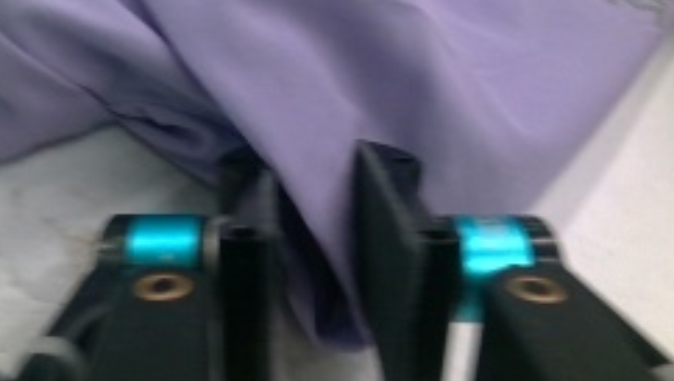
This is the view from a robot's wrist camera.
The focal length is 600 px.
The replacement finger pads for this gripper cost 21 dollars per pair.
Operator: What is the depth value of the spot at pixel (179, 6)? No need to be exact.
Robot: 4 inches
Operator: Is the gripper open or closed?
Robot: The gripper is partly open, with a gap between its two jaws.
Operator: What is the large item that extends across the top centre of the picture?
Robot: A piece of purple cloth.
Operator: What is the distance between the camera and the spot at pixel (321, 379)? No need to be exact.
Robot: 4 inches
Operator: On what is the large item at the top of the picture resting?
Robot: On a whitish surface.
Operator: How much is the distance from the spot at pixel (129, 198) to the purple garment located at (341, 9)? No need to be exact.
Robot: 2 inches
Operator: Say the depth of the purple garment located at (341, 9). No need to be exact.
Robot: 4 inches
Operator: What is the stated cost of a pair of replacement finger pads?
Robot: 21 dollars.
